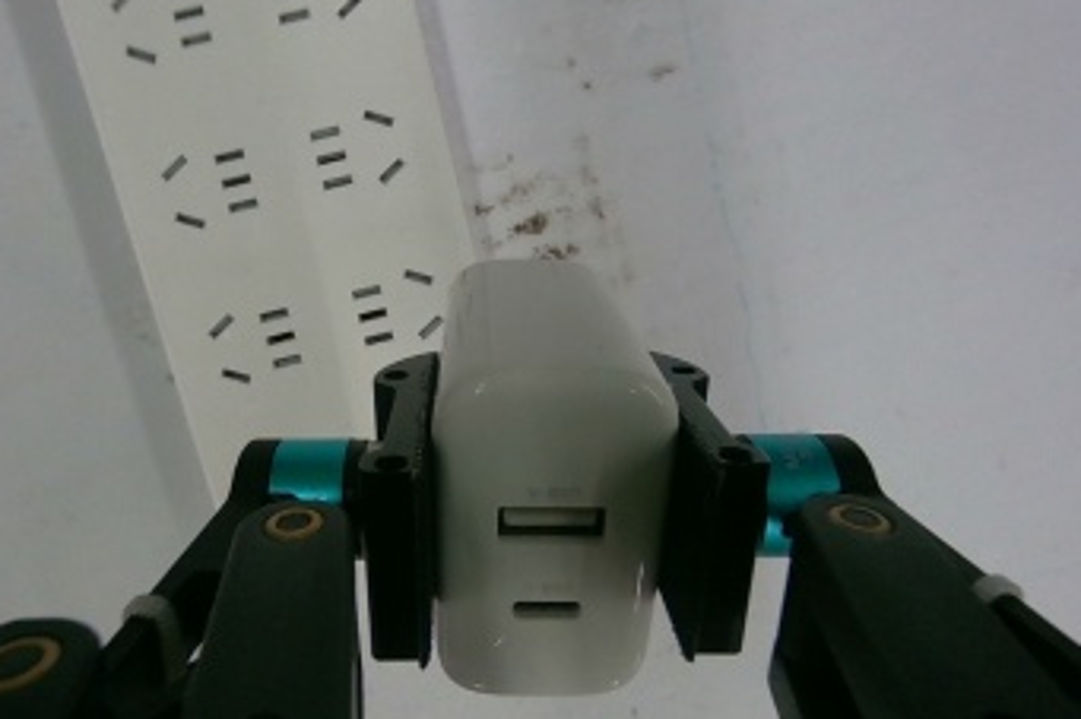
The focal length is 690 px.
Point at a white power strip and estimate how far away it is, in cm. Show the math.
Position in the image: (264, 102)
Edges: (136, 246), (448, 150)
Span in pixels = sqrt((448 - 136)**2 + (246 - 150)**2) = 326 px
True span ~ 8.5 cm
Distance = focal length * true span / span in pixels = 690 * 8.5 / 326 = 18.0 cm
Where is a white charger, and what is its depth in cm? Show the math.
Position in the image: (553, 432)
Edges: (438, 469), (666, 490)
Span in pixels = sqrt((666 - 438)**2 + (490 - 469)**2) = 229 px
True span ~ 2.8 cm
Distance = focal length * true span / span in pixels = 690 * 2.8 / 229 = 8.4 cm
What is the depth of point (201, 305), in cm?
18.1
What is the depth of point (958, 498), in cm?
23.5
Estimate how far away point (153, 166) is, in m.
0.175
